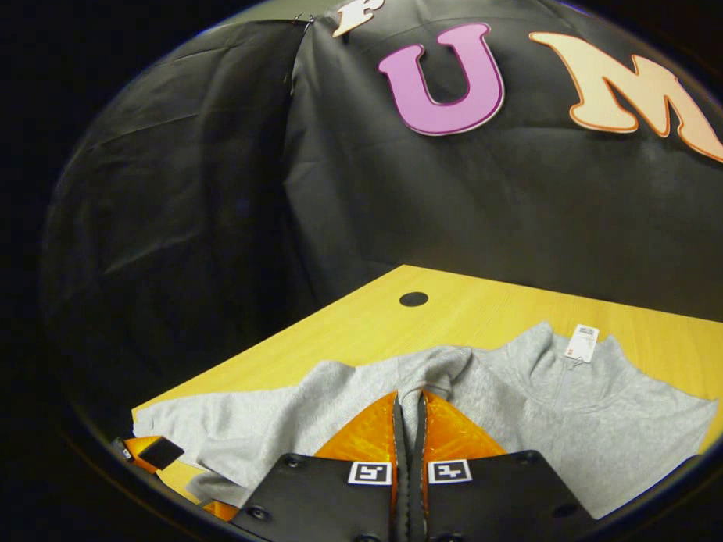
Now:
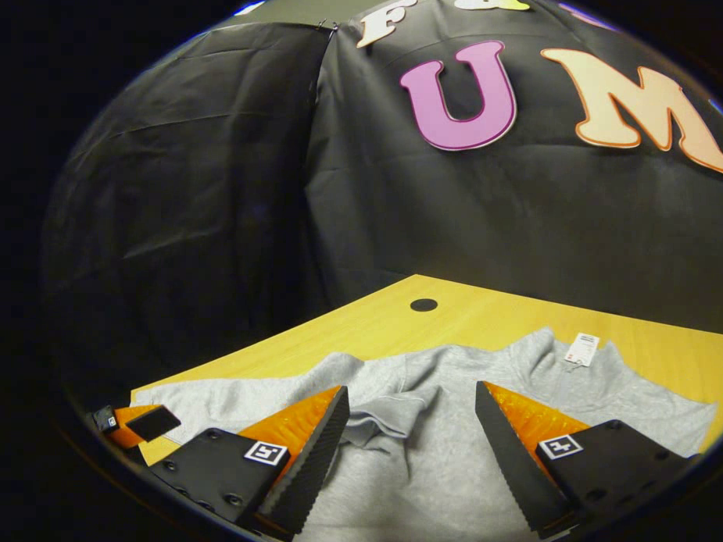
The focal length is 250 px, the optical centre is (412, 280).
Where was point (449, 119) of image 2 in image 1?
[432, 103]
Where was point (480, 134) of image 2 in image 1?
[466, 118]
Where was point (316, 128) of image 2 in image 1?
[292, 120]
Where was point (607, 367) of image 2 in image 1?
[609, 364]
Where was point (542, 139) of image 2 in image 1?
[532, 122]
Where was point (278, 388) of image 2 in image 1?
[270, 401]
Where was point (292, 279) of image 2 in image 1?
[277, 276]
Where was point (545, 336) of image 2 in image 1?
[543, 331]
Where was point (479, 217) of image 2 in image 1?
[467, 205]
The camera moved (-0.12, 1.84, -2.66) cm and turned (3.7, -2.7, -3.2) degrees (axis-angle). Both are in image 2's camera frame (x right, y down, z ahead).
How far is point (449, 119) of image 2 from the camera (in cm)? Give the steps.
Match in image 1: (432, 103)
Lens distortion: too large to triangulate
Estimated depth ≈ 44.5 cm
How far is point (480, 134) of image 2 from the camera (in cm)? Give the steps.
Match in image 1: (466, 118)
Lens distortion: too large to triangulate
Estimated depth ≈ 42.1 cm
